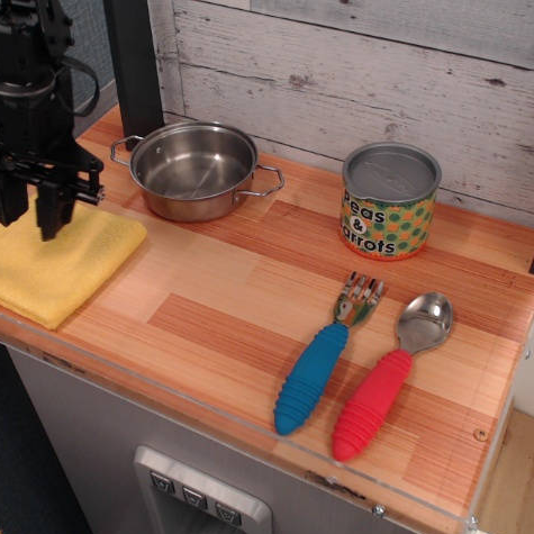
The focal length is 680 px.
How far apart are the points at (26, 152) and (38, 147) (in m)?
0.008
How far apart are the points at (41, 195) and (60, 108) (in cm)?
5.6
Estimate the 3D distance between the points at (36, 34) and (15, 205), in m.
0.135
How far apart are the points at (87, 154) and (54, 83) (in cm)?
4.7
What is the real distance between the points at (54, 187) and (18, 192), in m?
0.057
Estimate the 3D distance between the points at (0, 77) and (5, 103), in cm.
1.8
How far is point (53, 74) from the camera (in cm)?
40.6
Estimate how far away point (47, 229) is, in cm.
45.4
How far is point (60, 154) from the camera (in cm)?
42.5
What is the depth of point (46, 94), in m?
0.396
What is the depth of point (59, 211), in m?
0.440
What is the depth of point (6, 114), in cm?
40.4
